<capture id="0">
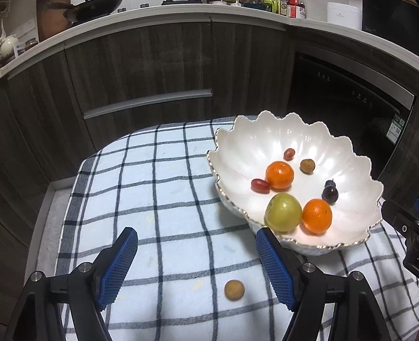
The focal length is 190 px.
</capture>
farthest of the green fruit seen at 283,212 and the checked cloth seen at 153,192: the checked cloth
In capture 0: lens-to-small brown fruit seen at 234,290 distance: 16.4 cm
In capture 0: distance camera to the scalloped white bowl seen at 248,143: 33.1 cm
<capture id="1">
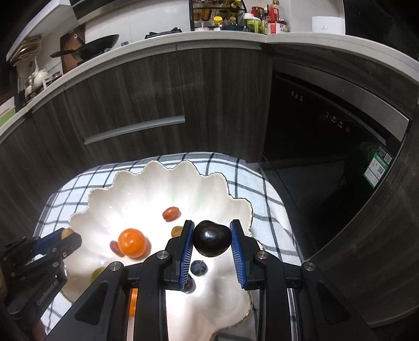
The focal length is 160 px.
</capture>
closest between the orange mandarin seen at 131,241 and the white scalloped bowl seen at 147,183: the orange mandarin
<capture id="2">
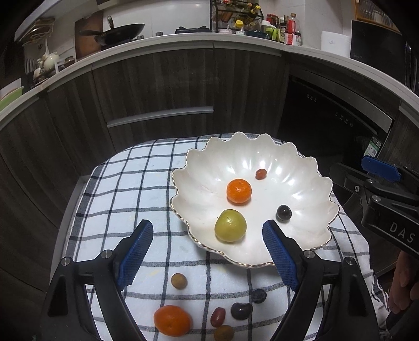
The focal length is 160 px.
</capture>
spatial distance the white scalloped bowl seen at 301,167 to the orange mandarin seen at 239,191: 15.2 cm
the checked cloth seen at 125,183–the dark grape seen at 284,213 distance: 32.6 cm
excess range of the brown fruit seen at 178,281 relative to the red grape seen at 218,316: 3.5 cm
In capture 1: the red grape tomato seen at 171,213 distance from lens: 24.6 cm
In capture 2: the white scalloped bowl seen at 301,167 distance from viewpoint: 29.5 cm
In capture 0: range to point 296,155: 34.2 cm
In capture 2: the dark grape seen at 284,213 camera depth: 24.8 cm
